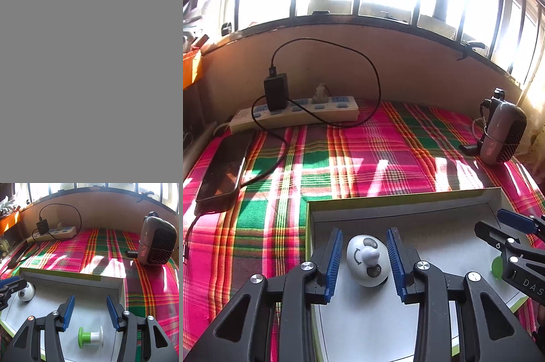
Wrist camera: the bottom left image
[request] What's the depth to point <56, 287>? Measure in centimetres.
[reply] It's about 16.2 cm away.
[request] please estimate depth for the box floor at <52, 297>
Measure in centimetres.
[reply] Depth: 14.7 cm.
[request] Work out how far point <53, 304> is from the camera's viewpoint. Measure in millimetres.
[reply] Close to 138 mm.
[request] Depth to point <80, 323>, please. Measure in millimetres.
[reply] Approximately 117 mm.
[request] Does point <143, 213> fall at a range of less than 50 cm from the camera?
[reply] yes
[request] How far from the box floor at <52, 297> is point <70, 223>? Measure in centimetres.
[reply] Somewhere around 37.5 cm.
